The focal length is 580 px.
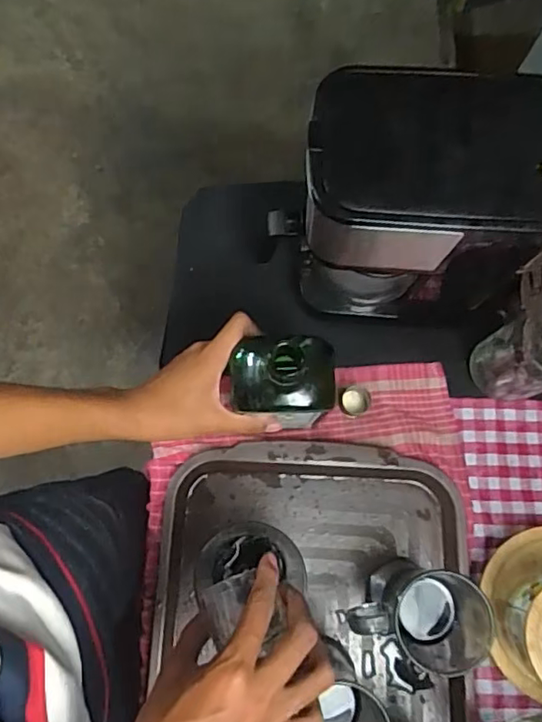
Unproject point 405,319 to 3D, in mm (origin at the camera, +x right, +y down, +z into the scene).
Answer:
(150, -46, 651)

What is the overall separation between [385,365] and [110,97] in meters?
1.331

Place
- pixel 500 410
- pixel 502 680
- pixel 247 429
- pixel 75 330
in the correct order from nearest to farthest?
1. pixel 247 429
2. pixel 502 680
3. pixel 500 410
4. pixel 75 330

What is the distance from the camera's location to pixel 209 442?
622 mm

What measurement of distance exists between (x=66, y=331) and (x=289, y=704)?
1.162 meters

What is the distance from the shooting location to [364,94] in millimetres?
447

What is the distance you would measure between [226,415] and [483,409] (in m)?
0.319

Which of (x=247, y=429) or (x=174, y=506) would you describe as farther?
(x=174, y=506)

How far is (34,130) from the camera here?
5.044 feet

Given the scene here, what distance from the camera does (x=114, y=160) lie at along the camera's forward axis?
156.0 centimetres

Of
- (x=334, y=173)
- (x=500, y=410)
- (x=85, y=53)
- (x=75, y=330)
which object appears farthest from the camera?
(x=85, y=53)

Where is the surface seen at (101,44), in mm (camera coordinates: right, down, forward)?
(-489, -915, 1633)

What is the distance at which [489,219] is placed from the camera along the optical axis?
42.3 centimetres

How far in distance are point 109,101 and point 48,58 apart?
0.214 m

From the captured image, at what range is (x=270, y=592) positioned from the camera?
0.386m

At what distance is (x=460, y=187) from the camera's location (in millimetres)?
422

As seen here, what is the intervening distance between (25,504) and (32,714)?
0.197 metres

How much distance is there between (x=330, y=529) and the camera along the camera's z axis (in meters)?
0.616

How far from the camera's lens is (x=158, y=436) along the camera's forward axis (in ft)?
1.543

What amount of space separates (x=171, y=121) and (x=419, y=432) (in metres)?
1.295

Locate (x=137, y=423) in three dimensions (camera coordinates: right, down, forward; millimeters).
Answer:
(-106, 49, 459)

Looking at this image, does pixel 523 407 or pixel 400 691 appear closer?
pixel 400 691

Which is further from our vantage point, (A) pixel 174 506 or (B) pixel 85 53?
(B) pixel 85 53
